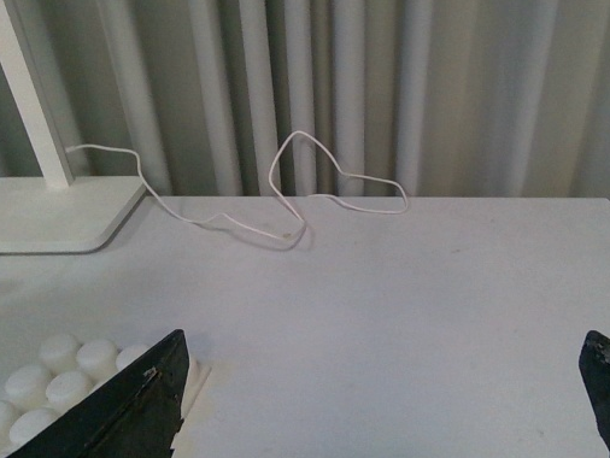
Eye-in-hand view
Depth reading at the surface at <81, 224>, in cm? About 53.4 centimetres.
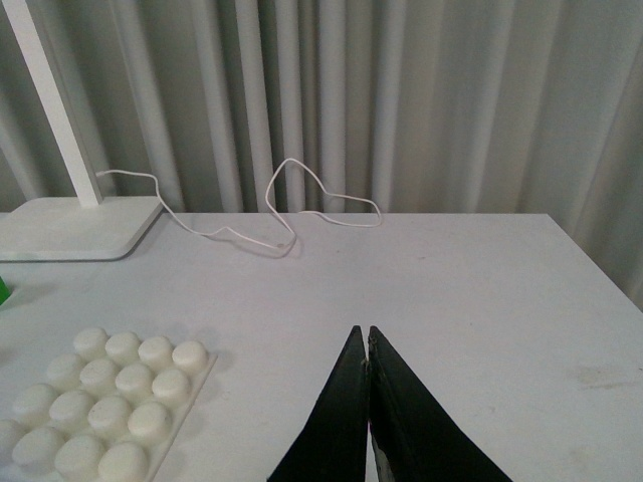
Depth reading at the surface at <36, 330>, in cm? About 39.2 centimetres.
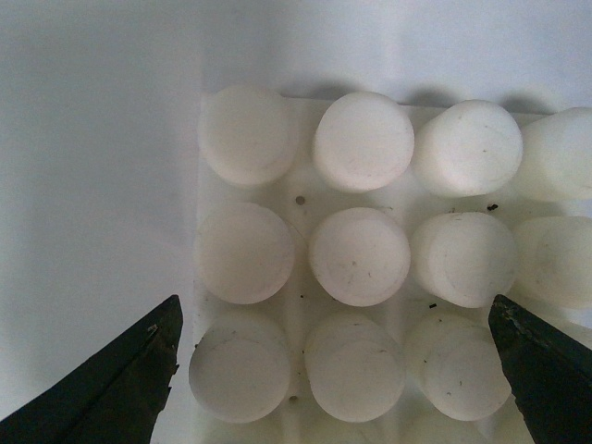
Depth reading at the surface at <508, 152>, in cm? About 10.0 centimetres.
